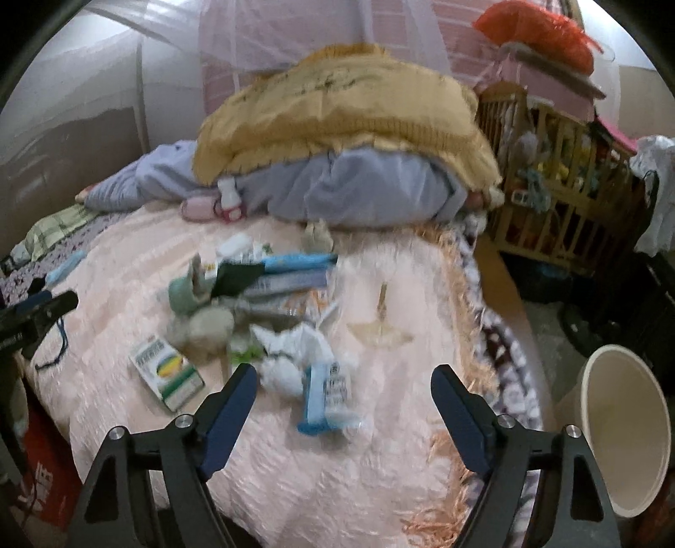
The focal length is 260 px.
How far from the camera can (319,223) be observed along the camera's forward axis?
1.331ft

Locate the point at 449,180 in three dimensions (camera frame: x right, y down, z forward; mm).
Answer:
(179, -193, 365)

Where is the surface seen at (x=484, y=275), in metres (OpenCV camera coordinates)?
(0.237, -0.039, 0.379)

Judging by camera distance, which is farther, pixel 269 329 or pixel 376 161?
pixel 376 161

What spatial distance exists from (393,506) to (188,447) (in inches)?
5.88

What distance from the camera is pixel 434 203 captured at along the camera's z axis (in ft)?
1.269

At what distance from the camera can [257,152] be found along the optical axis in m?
0.475

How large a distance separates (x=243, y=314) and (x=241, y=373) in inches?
7.08

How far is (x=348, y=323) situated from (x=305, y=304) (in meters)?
0.053

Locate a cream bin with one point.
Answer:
(625,426)

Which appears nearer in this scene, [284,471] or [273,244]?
[284,471]

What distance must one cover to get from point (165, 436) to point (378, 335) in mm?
233

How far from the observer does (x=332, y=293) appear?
34.0 centimetres

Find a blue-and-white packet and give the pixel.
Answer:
(327, 398)

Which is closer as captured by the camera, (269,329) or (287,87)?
(269,329)

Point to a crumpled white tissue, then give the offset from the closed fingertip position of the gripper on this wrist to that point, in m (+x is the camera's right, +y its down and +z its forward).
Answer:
[287, 354], offset (-0.047, 0.013, 0.094)

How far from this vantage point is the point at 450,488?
142mm

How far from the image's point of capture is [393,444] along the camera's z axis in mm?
173

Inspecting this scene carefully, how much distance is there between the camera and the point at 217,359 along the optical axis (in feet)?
0.831

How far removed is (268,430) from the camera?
18.7 cm
